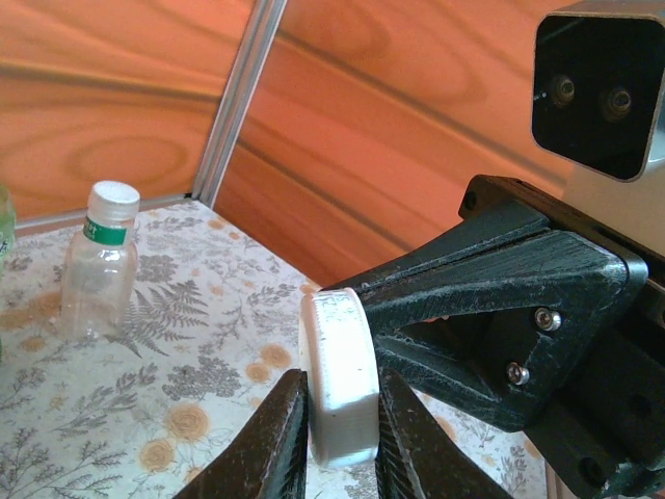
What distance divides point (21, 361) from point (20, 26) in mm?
340

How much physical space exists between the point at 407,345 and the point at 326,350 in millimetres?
49

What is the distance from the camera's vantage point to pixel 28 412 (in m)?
0.330

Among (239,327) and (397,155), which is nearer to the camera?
(239,327)

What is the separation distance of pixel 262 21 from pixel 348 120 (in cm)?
21.9

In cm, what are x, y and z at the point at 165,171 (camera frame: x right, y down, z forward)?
(-29.8, -13.8, 72.0)

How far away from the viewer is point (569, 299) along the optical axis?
0.108 m

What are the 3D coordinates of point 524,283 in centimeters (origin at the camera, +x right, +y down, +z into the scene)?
(5.0, 0.9, 10.6)

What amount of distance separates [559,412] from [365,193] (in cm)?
58.0

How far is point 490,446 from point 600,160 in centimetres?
53.6

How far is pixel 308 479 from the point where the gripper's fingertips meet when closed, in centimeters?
35.1

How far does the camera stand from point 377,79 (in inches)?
24.98

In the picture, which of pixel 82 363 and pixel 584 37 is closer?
pixel 584 37

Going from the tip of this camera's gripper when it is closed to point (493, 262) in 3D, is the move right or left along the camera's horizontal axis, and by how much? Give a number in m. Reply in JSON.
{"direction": "right", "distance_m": 0.043}

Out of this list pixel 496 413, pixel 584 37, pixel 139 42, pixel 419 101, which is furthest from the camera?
pixel 419 101

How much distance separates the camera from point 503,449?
54.9 centimetres

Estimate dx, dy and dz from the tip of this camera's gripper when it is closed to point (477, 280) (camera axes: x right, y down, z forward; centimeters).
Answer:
(3.6, -2.5, 1.1)

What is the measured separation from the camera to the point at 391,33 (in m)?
0.610

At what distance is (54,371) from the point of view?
36.8cm

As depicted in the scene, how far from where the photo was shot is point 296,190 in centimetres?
74.0

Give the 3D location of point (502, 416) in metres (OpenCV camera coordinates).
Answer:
(0.053, 0.053, 0.127)

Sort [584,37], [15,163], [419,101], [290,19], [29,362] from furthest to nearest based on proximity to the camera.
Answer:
[290,19] → [419,101] → [15,163] → [29,362] → [584,37]

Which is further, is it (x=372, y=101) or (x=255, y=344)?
(x=372, y=101)

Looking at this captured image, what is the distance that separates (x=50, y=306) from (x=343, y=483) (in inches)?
14.00

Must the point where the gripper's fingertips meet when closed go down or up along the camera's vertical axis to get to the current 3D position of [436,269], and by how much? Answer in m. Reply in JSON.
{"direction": "up", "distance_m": 0.027}

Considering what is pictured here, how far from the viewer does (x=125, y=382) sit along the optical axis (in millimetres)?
391

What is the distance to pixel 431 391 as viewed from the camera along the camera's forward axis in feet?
0.401
